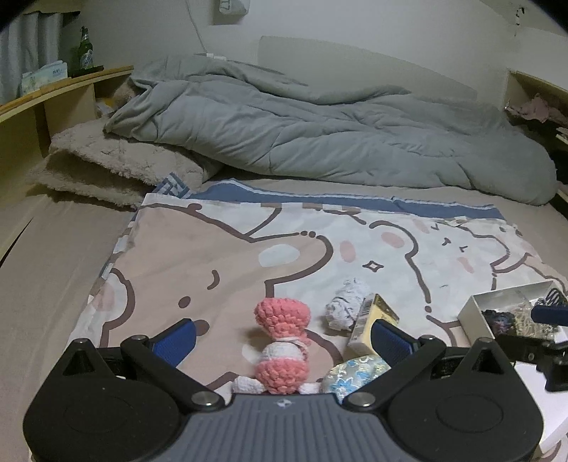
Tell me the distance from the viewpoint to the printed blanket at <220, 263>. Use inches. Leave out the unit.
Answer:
16
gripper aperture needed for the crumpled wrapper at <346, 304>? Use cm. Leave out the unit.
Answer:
4
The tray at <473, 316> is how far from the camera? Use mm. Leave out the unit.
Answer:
309
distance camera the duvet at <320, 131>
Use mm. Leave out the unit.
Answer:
666
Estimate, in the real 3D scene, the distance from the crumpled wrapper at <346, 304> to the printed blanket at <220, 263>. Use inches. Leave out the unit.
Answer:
8
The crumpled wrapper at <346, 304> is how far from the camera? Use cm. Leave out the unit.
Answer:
32
